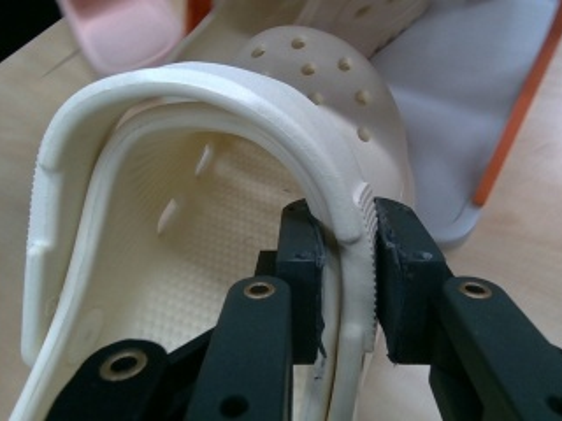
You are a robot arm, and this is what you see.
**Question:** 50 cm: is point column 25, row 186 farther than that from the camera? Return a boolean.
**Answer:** false

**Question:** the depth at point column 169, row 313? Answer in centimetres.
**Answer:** 16.6

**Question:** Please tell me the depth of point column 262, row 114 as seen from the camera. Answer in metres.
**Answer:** 0.083

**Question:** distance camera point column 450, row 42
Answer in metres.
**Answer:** 0.289

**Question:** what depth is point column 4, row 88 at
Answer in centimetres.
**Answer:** 39.7

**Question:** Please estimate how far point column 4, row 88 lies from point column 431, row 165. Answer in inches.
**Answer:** 16.2

